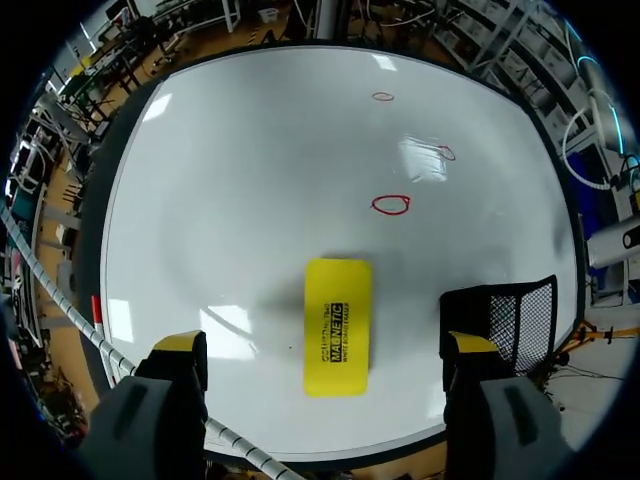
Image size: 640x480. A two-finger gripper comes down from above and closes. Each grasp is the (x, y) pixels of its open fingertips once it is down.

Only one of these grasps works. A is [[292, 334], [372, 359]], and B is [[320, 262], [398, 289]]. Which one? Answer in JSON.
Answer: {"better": "A", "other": "finger_hits_object"}

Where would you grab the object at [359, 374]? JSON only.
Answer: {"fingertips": [[291, 328], [376, 326]]}

